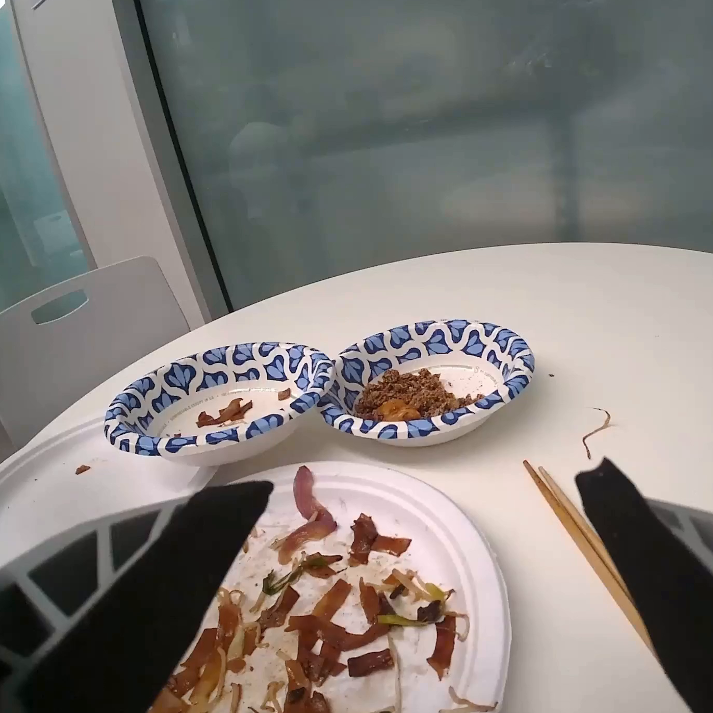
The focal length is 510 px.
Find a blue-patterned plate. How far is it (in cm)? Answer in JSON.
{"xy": [282, 379], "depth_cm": 46.5}
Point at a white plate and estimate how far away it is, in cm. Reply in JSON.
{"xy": [33, 497], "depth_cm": 40.7}
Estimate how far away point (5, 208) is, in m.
2.04
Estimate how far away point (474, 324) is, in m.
0.46
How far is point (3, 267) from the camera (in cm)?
239.8
